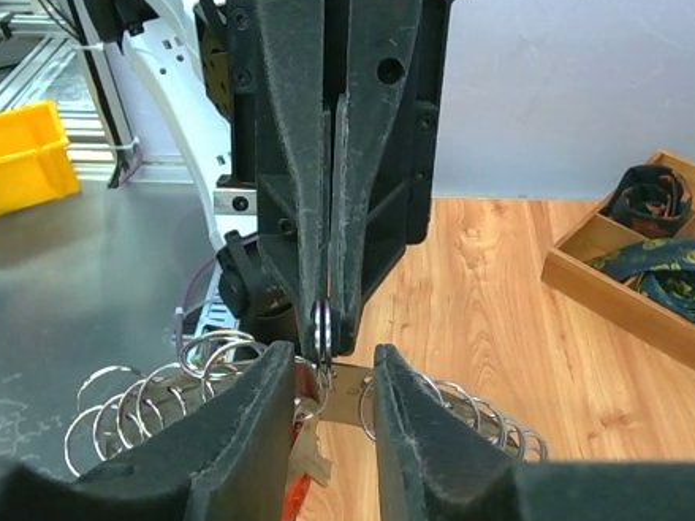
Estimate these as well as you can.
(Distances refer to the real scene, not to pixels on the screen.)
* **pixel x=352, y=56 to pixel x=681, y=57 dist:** 68.6 cm
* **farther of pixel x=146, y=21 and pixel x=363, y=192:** pixel x=146, y=21
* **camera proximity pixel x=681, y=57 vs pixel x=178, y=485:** pixel x=178, y=485
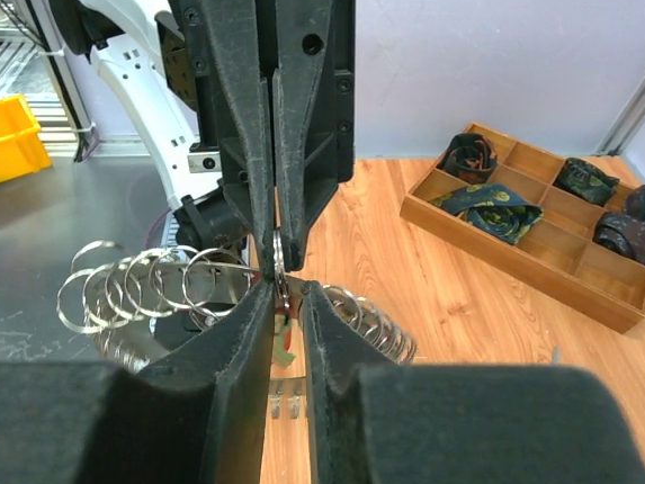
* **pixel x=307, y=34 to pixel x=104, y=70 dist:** 40.1 cm
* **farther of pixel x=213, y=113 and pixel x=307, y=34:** pixel x=213, y=113
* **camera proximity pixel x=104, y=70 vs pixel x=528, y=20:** pixel x=104, y=70
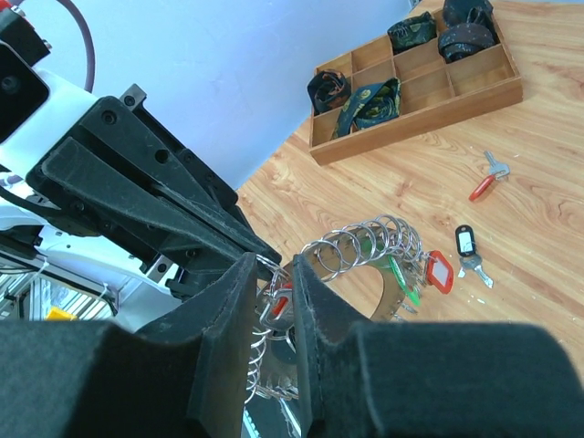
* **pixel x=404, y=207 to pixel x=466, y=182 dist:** 9.5 cm
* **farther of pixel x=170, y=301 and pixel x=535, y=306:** pixel x=170, y=301
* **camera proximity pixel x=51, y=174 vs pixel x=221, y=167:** pixel x=51, y=174
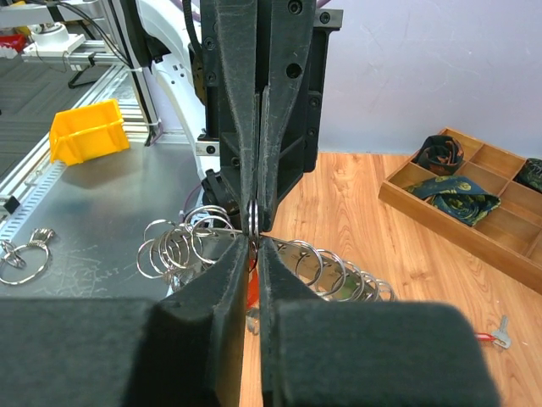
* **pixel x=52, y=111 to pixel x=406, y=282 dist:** 285.3 cm
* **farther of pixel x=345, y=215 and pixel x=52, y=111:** pixel x=52, y=111
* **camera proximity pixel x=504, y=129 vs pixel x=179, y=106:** pixel x=179, y=106
